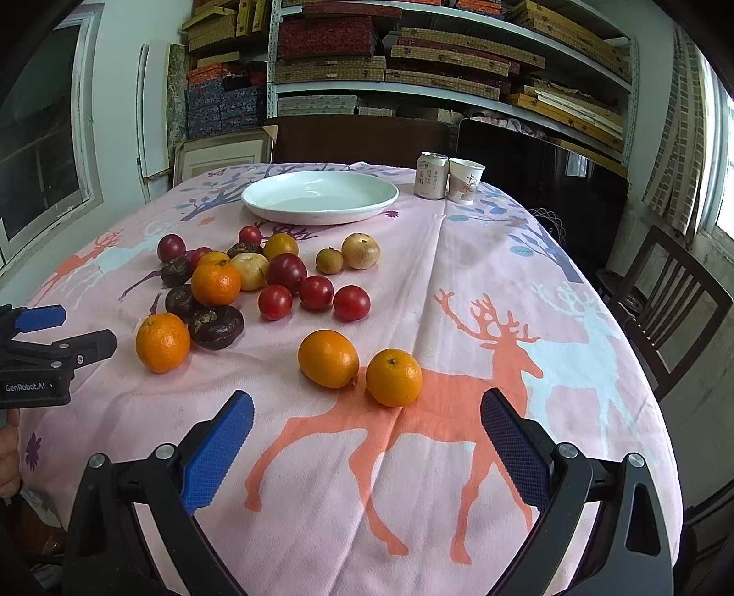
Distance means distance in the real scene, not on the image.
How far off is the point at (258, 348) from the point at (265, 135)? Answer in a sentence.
The estimated distance from the point at (258, 348) to the point at (265, 135) is 132.0cm.
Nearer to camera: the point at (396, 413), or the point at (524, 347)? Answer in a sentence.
In this photo, of the point at (396, 413) and the point at (524, 347), the one closer to the camera is the point at (396, 413).
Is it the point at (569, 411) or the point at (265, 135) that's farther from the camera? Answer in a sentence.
Seen from the camera, of the point at (569, 411) and the point at (265, 135) the further one is the point at (265, 135).
